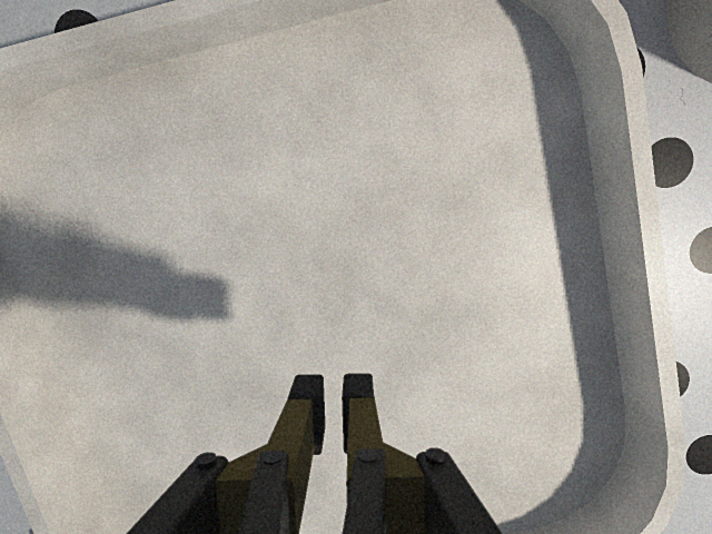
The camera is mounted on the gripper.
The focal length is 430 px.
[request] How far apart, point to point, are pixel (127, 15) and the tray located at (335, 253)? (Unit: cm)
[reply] 13.3
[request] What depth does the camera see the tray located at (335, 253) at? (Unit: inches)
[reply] 8.6
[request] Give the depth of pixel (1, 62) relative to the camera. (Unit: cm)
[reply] 17.5
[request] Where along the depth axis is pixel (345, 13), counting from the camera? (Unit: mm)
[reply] 200
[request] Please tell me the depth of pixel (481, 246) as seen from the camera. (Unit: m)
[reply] 0.218
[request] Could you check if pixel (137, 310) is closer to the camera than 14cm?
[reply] no
